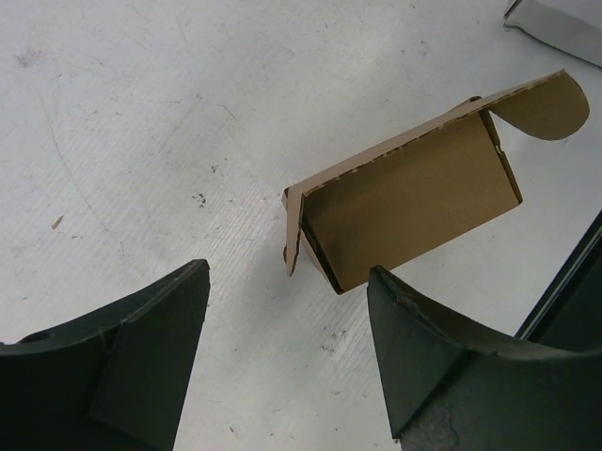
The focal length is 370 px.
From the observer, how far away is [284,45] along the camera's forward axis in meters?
0.292

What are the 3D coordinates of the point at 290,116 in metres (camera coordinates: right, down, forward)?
(-0.007, -0.089, 0.291)

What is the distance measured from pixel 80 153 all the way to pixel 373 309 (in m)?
0.264

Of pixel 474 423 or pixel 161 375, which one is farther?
pixel 161 375

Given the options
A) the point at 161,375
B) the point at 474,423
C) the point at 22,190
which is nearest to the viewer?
the point at 474,423

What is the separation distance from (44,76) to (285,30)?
192 millimetres

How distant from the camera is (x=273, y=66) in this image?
291 mm

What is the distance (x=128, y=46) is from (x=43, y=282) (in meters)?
0.196

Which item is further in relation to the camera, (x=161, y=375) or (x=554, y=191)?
(x=554, y=191)

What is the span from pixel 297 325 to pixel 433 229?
14.2 cm

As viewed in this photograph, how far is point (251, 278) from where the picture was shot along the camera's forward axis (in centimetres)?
28.8

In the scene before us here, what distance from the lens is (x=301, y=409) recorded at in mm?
288

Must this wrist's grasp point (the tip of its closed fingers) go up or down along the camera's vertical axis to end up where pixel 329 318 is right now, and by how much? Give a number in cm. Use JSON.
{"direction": "down", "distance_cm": 5.3}

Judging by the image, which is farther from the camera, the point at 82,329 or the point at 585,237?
the point at 585,237

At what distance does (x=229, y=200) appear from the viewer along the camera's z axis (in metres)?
0.288

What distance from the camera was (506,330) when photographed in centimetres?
29.4

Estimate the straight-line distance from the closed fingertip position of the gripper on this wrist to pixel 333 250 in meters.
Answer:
0.045

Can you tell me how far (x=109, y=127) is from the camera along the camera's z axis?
0.286 m

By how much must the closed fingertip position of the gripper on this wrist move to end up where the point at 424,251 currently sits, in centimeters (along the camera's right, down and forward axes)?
(7.0, -0.6, 4.1)

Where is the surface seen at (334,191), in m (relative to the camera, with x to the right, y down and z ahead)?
(0.018, -0.019, 0.185)

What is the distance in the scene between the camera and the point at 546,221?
29.6 cm

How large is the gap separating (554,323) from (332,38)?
29.0 cm

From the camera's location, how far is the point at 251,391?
0.287 meters

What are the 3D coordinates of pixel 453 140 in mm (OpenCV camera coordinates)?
(78, -45, 186)

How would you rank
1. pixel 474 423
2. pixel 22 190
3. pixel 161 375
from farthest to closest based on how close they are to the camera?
pixel 22 190 > pixel 161 375 > pixel 474 423

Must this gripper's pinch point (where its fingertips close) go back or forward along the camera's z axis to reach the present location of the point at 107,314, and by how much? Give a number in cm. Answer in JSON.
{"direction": "back", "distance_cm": 5.9}

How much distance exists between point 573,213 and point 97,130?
0.386 meters
